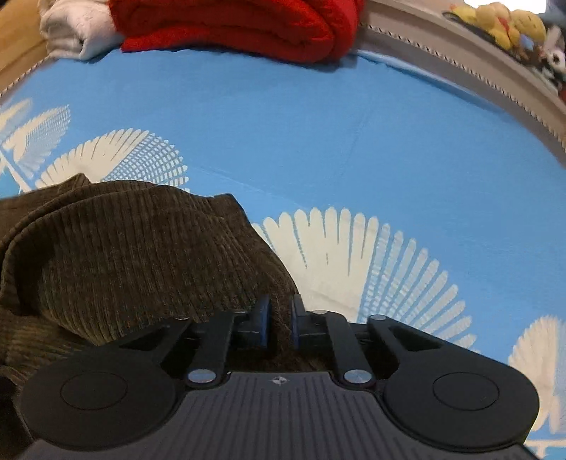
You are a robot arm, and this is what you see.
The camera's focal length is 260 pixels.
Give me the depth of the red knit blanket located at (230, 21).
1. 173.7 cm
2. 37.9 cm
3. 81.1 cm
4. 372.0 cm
2
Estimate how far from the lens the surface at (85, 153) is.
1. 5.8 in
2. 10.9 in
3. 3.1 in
2
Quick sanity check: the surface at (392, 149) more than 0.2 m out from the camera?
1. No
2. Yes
2
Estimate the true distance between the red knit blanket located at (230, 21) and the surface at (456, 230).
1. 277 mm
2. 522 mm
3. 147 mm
2
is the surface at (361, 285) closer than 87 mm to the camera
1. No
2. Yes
1
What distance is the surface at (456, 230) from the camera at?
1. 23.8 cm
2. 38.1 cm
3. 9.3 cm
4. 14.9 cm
1
